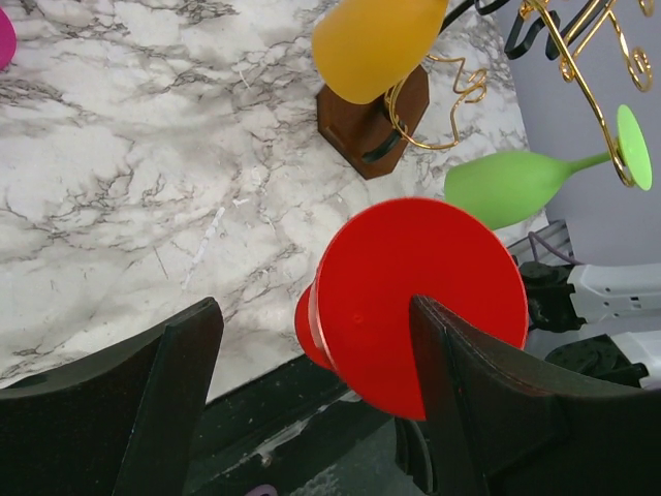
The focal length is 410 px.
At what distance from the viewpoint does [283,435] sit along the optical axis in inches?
16.43

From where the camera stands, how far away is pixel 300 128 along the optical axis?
1.537 ft

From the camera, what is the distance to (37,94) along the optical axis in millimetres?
322

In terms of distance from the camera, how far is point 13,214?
12.06 inches

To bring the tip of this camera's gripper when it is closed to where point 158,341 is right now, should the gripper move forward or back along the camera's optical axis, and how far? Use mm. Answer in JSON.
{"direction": "back", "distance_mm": 51}

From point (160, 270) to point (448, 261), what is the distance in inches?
11.44

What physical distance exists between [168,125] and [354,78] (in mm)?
181

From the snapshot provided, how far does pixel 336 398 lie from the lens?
460mm

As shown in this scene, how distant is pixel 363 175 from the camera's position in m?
0.515

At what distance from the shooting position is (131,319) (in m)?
0.347

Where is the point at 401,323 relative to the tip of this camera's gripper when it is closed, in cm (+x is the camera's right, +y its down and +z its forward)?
(3.2, 0.8, 0.2)

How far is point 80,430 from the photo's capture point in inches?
2.53

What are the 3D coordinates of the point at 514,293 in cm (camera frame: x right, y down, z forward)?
(6.9, 1.6, 15.5)

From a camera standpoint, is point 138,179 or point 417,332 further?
point 138,179

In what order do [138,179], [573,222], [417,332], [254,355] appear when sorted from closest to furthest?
[417,332]
[138,179]
[254,355]
[573,222]

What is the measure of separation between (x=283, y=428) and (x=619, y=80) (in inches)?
29.71

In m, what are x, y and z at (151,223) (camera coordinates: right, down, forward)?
(-0.165, -0.027, 0.364)

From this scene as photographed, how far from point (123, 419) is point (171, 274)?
0.313 m

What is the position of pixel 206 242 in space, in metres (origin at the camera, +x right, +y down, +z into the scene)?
(-0.124, -0.011, 0.392)

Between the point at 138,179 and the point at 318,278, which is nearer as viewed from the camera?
the point at 318,278

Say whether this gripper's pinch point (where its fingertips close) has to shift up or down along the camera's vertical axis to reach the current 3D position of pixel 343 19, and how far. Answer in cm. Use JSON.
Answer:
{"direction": "up", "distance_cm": 20.3}

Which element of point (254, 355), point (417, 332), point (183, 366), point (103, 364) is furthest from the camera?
point (254, 355)

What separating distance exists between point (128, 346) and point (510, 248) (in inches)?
27.62

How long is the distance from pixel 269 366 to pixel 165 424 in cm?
33.1

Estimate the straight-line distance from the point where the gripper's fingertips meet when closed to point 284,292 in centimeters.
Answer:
29.2

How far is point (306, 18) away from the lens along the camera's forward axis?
49.0 centimetres

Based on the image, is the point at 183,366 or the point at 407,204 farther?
the point at 407,204
